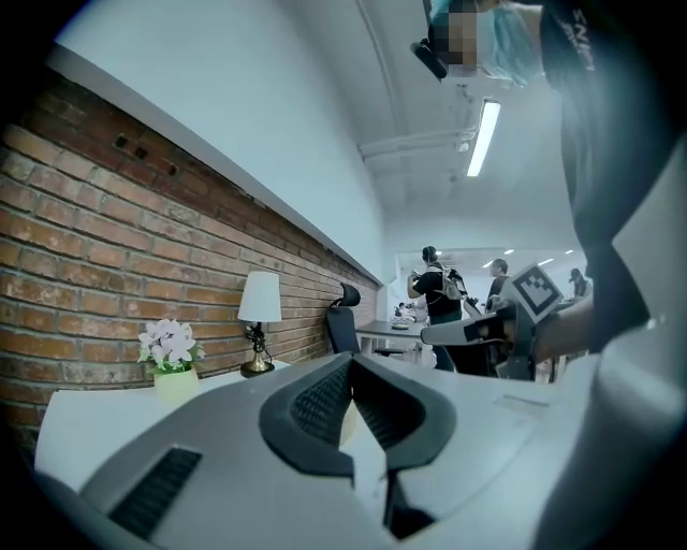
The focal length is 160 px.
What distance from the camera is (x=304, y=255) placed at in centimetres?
98.0

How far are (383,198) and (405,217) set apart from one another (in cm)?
59.6

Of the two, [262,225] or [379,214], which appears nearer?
[262,225]

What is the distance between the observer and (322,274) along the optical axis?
118.2 cm

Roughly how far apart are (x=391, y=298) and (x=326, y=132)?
2958 millimetres

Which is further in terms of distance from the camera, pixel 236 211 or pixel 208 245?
pixel 236 211

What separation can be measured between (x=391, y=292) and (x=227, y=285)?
304.2cm

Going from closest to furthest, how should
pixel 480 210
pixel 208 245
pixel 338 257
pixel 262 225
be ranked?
pixel 208 245, pixel 262 225, pixel 338 257, pixel 480 210

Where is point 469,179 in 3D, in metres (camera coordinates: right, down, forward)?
(2.179, -1.649, 2.202)

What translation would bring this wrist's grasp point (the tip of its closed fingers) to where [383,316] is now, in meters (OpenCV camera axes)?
(0.715, 0.755, 2.854)

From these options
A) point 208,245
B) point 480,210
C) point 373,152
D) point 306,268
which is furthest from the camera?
point 480,210

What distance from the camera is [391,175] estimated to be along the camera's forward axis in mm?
2458

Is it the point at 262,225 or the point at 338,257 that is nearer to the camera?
the point at 262,225

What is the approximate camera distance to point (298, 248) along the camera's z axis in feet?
3.044

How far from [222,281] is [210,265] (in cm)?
7.2

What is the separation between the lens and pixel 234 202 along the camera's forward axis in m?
0.535

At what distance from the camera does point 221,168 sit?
0.401 metres

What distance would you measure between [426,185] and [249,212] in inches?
119.34

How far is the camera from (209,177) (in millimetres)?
426

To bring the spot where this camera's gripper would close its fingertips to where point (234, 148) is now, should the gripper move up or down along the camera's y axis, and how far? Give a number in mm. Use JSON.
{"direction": "up", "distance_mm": 446}

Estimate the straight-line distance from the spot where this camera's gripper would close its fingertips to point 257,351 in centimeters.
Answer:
58.7

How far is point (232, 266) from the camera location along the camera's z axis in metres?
0.542

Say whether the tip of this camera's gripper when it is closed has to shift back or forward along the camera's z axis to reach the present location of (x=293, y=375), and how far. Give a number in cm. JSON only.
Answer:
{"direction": "back", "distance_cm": 3.4}

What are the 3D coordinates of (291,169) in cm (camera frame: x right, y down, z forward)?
(-24.4, -47.4, 64.1)

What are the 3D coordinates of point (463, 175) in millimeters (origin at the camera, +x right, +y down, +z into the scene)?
(1990, -1661, 2141)

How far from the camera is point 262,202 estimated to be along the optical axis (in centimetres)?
66.8

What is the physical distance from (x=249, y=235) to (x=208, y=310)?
0.337 metres
